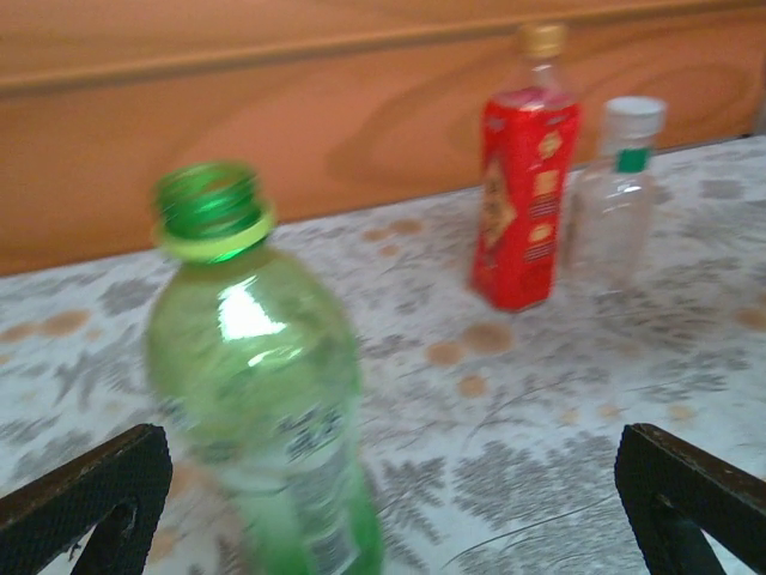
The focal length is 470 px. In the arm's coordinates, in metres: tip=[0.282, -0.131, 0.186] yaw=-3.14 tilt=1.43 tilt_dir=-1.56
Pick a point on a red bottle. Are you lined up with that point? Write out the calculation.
Red bottle: pixel (526, 204)
Going straight down, the gripper lands: below the picture
Error right in the picture ≈ 0.098 m
Error up in the picture ≈ 0.262 m
Picture right, in the arm's axes = (cos(yaw), sin(yaw)) = (cos(-3.14), sin(-3.14)) = (-1.000, -0.002)
Picture up, in the arm's axes = (-sin(yaw), cos(yaw)) = (0.002, -1.000)
Move = error right × picture right + error up × picture up = 0.098 × (-1.000, -0.002) + 0.262 × (0.002, -1.000) = (-0.097, -0.262) m
Goal = tip + move = (0.282, -0.131) + (-0.097, -0.262) = (0.185, -0.393) m
Length of the move = √((-0.097)² + (-0.262)²) = 0.279 m
Lined up (within 0.02 m)? 0.279 ≥ 0.02, so no
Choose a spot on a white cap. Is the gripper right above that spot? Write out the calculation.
White cap: pixel (633, 114)
Going straight down, the gripper lands: below the picture
Error right in the picture ≈ 0.174 m
Error up in the picture ≈ 0.283 m
Picture right, in the arm's axes = (cos(yaw), sin(yaw)) = (cos(-3.14), sin(-3.14)) = (-1.000, -0.002)
Picture up, in the arm's axes = (-sin(yaw), cos(yaw)) = (0.002, -1.000)
Move = error right × picture right + error up × picture up = 0.174 × (-1.000, -0.002) + 0.283 × (0.002, -1.000) = (-0.173, -0.283) m
Goal = tip + move = (0.282, -0.131) + (-0.173, -0.283) = (0.109, -0.414) m
Length of the move = √((-0.173)² + (-0.283)²) = 0.332 m
Lined up (within 0.02 m)? 0.332 ≥ 0.02, so no
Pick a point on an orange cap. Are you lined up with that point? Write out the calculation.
Orange cap: pixel (541, 40)
Going straight down, the gripper lands: below the picture
Error right in the picture ≈ 0.099 m
Error up in the picture ≈ 0.275 m
Picture right, in the arm's axes = (cos(yaw), sin(yaw)) = (cos(-3.14), sin(-3.14)) = (-1.000, -0.002)
Picture up, in the arm's axes = (-sin(yaw), cos(yaw)) = (0.002, -1.000)
Move = error right × picture right + error up × picture up = 0.099 × (-1.000, -0.002) + 0.275 × (0.002, -1.000) = (-0.098, -0.275) m
Goal = tip + move = (0.282, -0.131) + (-0.098, -0.275) = (0.184, -0.406) m
Length of the move = √((-0.098)² + (-0.275)²) = 0.292 m
Lined up (within 0.02 m)? 0.292 ≥ 0.02, so no
